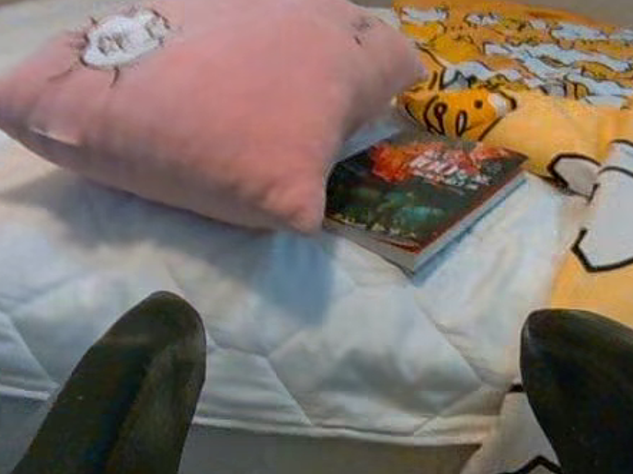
Which is farther from the spot the photo was taken from, the surface at (268,361) or the surface at (78,218)? Answer: The surface at (78,218).
distance from the surface at (342,52) to the surface at (119,105)? Roughly is fine. Answer: 19 cm.
From where the camera is, is the surface at (119,105) the more distant one compared to the surface at (573,135)? Return a boolean. Answer: False
Which is further off, the surface at (342,52) or the surface at (148,377)? Answer: The surface at (342,52).
depth of the surface at (13,122)
Roughly is fine. Answer: 42 cm.
How far is it from the surface at (78,218) over to the surface at (573,135)? Roughly is fine. Answer: 45 cm.
I want to know how far the surface at (13,122) is from the surface at (148,377). Roughly is fine. Answer: 41 cm.
